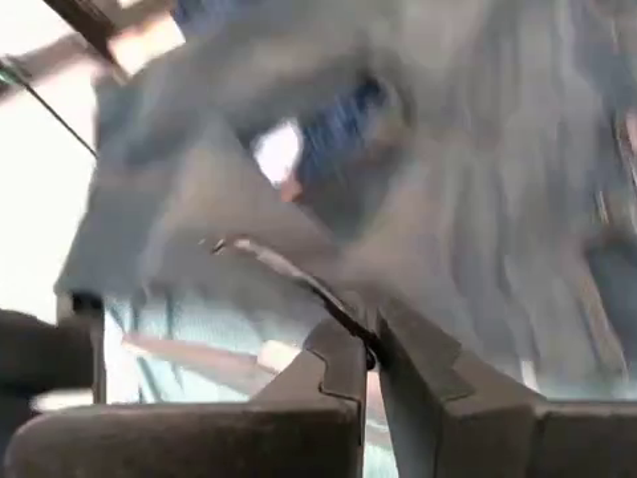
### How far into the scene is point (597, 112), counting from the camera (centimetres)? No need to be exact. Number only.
36

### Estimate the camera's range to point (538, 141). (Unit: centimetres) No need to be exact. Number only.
37

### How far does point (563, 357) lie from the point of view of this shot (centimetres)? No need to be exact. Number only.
33

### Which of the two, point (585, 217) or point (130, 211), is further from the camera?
point (130, 211)

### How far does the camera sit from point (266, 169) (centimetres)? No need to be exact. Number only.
49

